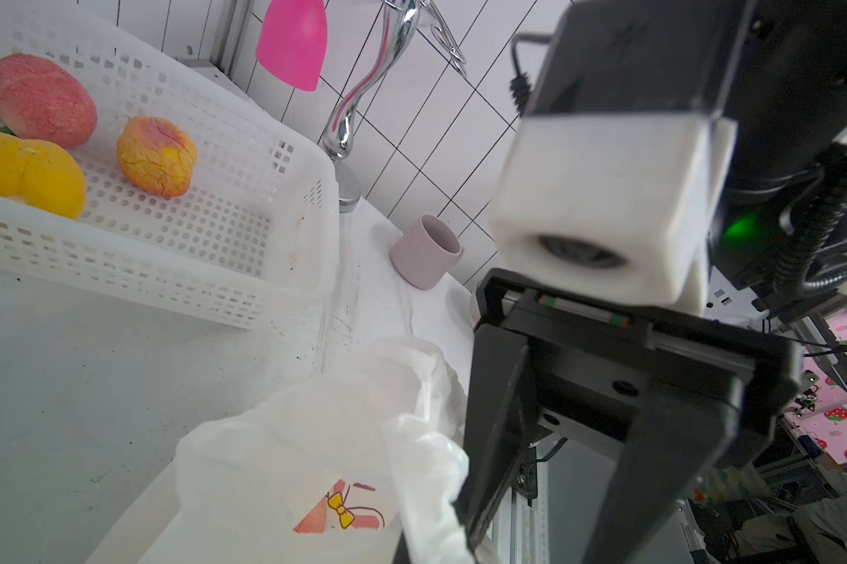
(1) To correct an aim that landed on the yellow fruit located at column 31, row 172 when the mug was the target, which way in the image should it move, right or left?
Solution: right
(2) Which fits the blank to make this false, closer to or farther from: 'the yellow fruit located at column 31, row 172 is ___ the camera than the mug'?
Solution: farther from
(3) Making a two-panel strip of the mug and the yellow fruit located at column 31, row 172 arranged as they are in the photo, which panel goes on the left, the mug or the yellow fruit located at column 31, row 172?
Solution: the yellow fruit
(4) Pulled directly away from the camera, would the yellow fruit located at column 31, row 172 lead the way ahead of the mug?
Solution: no
